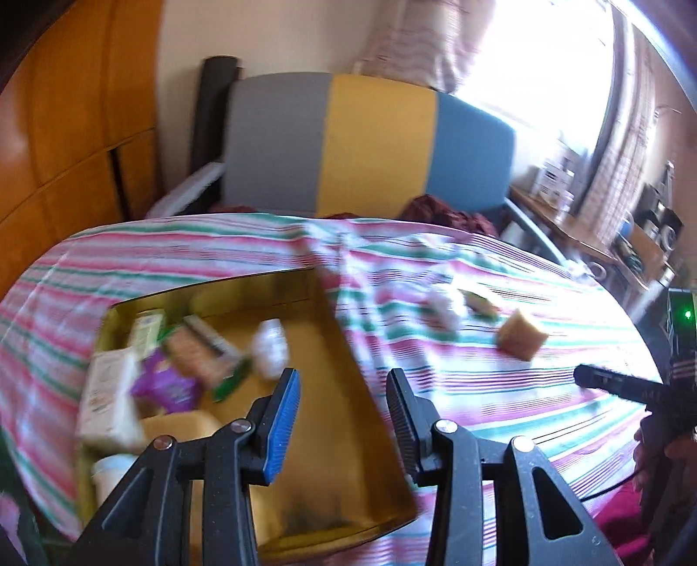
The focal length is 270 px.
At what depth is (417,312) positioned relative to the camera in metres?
0.35

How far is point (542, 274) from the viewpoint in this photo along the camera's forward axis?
19.97 inches

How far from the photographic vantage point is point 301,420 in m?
0.23

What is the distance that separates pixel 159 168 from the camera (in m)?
1.01

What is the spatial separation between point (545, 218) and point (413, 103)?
0.71m

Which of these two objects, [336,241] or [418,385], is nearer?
[418,385]

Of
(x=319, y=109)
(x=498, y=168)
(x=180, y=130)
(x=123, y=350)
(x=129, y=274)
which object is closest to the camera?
(x=123, y=350)

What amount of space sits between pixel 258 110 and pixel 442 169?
70.0 cm

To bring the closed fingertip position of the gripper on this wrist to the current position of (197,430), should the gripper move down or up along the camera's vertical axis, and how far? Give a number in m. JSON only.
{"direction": "down", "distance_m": 0.066}

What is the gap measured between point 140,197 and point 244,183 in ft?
1.85

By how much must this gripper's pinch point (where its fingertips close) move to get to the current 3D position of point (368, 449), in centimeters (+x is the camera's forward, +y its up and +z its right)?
(8.8, -9.8, 2.4)

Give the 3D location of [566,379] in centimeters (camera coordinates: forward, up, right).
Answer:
(30.2, -11.8, 35.5)

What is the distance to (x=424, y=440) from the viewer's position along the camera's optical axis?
0.241 feet

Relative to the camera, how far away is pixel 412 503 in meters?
0.15

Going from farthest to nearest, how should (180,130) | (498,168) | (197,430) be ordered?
1. (180,130)
2. (498,168)
3. (197,430)

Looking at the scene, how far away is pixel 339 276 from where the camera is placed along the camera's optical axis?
0.36 metres

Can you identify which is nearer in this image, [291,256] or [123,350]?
[123,350]

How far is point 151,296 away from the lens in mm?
259

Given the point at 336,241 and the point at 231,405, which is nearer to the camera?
the point at 231,405

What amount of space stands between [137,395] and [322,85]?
99.7 cm

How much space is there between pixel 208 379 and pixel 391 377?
0.653 feet

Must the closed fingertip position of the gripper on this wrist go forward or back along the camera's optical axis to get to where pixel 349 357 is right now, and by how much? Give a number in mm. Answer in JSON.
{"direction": "forward", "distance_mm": 129}

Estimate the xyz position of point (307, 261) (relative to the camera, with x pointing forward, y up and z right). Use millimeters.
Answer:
(402, 65, -54)

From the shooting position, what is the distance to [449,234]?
1.719 ft

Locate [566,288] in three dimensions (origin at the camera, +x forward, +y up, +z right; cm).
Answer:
(49.5, 4.0, 55.6)

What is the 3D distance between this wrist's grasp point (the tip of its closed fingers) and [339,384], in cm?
14.3

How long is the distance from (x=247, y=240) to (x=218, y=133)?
0.76 m
